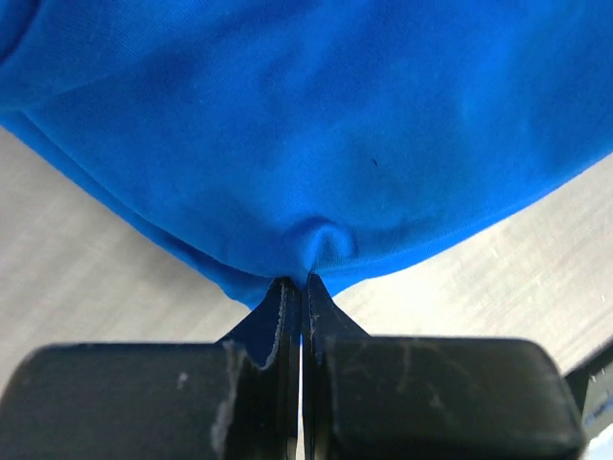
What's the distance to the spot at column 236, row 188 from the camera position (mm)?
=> 123 mm
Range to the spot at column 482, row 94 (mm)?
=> 134 mm
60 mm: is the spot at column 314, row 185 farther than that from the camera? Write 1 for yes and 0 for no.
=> 1
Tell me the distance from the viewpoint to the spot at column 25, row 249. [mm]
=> 116 mm
